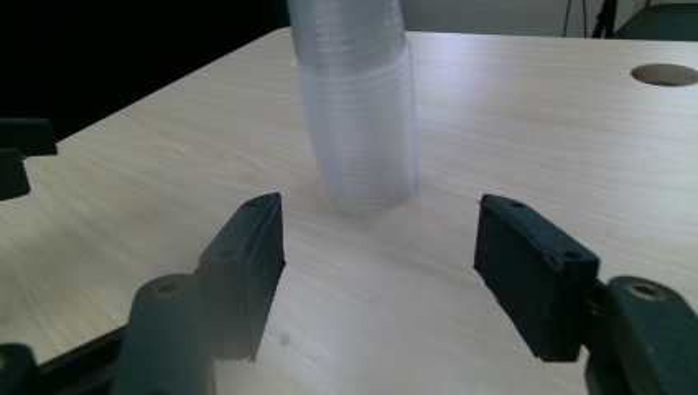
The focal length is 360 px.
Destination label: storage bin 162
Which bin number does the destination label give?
The label gives bin number 162.
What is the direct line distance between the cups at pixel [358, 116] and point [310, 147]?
A straight line from the cups at pixel [358, 116] to point [310, 147] would be 12.9 centimeters long.
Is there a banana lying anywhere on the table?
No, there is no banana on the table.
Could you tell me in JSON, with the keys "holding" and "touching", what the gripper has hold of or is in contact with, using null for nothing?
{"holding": null, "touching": null}
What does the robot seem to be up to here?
It seems to be reaching toward a stack of clear plastic cups, perhaps to pick up or move them.
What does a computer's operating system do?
It manages the computer's hardware and lets other programs run on it.
